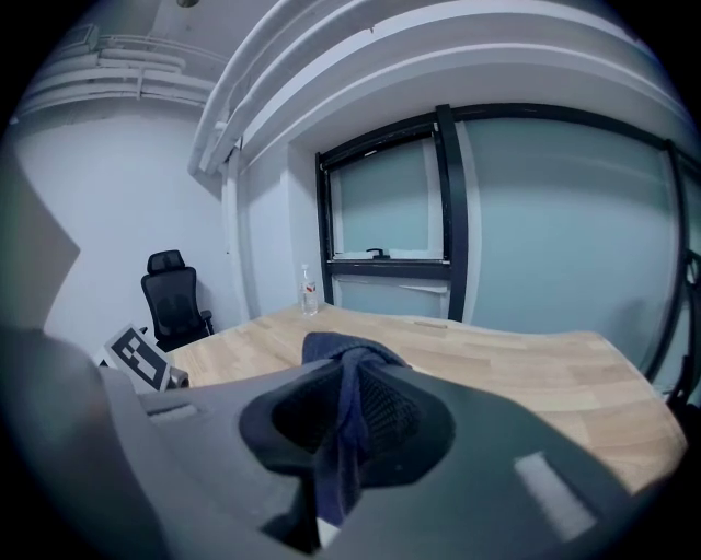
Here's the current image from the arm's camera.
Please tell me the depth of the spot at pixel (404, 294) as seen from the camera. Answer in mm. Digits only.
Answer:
1017
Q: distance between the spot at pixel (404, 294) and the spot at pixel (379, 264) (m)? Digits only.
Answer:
0.251
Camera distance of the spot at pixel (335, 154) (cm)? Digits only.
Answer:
103.8
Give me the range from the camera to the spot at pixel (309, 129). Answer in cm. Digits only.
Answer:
79.8
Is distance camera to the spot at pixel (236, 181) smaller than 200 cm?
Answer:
yes
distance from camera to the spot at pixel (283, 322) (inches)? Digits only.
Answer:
26.3
